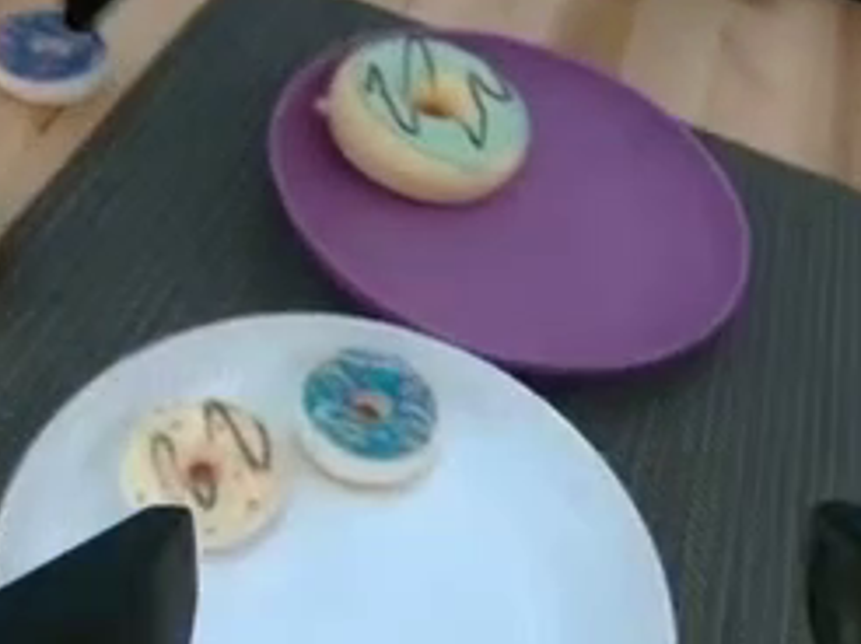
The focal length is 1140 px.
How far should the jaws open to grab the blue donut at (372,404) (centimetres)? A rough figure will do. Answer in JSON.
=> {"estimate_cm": 4}
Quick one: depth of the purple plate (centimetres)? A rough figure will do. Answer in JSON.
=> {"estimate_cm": 45}
